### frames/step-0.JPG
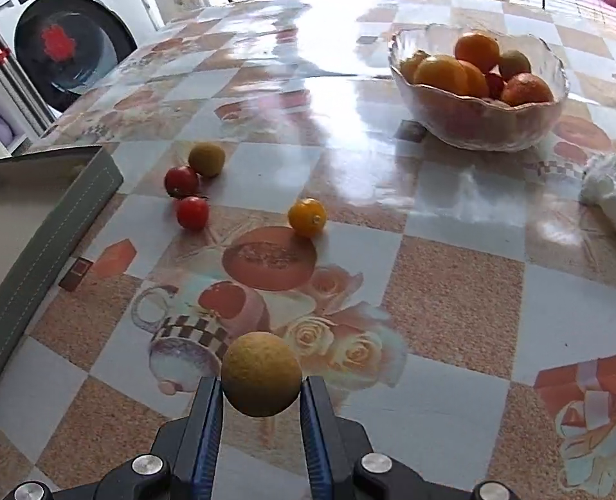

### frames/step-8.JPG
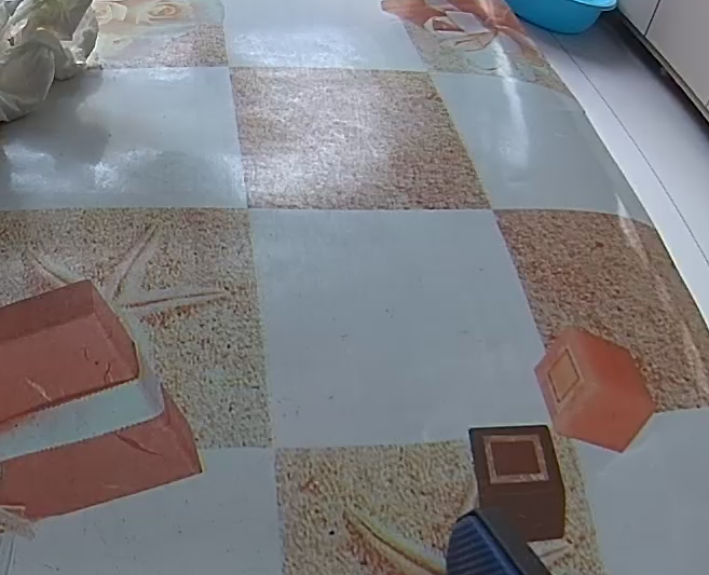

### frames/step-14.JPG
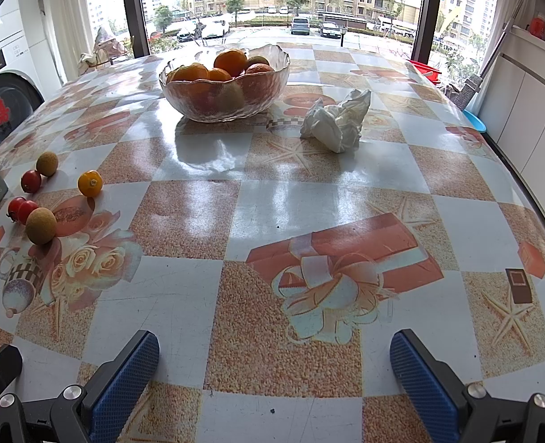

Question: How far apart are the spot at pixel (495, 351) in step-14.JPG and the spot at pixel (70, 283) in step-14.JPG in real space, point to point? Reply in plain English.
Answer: Around 9.4 inches, point to point.

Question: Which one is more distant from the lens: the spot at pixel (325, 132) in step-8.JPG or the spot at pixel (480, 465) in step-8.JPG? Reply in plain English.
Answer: the spot at pixel (325, 132) in step-8.JPG

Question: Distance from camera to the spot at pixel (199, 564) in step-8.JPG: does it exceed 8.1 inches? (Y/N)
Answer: N

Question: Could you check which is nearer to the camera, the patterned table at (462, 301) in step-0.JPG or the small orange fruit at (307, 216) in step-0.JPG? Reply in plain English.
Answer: I'd say the patterned table.

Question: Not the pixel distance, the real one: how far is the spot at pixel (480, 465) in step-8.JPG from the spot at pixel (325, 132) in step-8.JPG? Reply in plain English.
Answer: It comes to 4.0 inches.

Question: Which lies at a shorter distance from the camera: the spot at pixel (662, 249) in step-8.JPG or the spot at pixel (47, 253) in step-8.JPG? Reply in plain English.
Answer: The spot at pixel (47, 253) in step-8.JPG, it seems.

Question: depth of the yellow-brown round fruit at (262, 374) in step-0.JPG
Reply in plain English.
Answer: Looks like 4.2 inches.

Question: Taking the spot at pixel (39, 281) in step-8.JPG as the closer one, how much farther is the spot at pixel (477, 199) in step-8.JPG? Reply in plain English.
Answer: Around 1.8 inches deeper.

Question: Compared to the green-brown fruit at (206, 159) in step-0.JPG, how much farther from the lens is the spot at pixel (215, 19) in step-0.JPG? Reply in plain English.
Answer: Around 10.8 inches, I think.

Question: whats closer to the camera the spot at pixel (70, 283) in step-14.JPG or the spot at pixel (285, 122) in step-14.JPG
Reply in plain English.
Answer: The spot at pixel (70, 283) in step-14.JPG, it seems.

